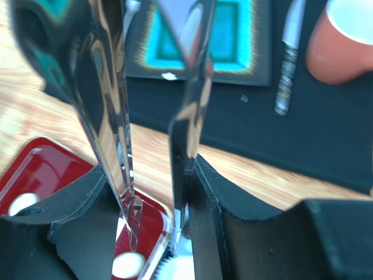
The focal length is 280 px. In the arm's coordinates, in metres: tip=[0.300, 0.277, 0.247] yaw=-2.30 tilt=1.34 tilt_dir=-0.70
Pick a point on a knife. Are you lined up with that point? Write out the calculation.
Knife: at (288, 55)
Going straight down, the gripper lands at: (175, 219)
Error right in the picture ≈ 0.176 m
Error up in the picture ≈ 0.229 m
Picture right, in the arm's axes = (cos(yaw), sin(yaw)) = (cos(-2.30), sin(-2.30)) = (-0.666, -0.746)
Picture up, in the arm's axes = (-sin(yaw), cos(yaw)) = (0.746, -0.666)
Move = error right × picture right + error up × picture up = 0.176 × (-0.666, -0.746) + 0.229 × (0.746, -0.666) = (0.054, -0.284) m
New position = tip + move = (0.300, 0.277) + (0.054, -0.284) = (0.354, -0.007) m
Distance to move = √(0.054² + (-0.284)²) = 0.289 m
Lined up (within 0.02 m)? 0.289 ≥ 0.02, so no
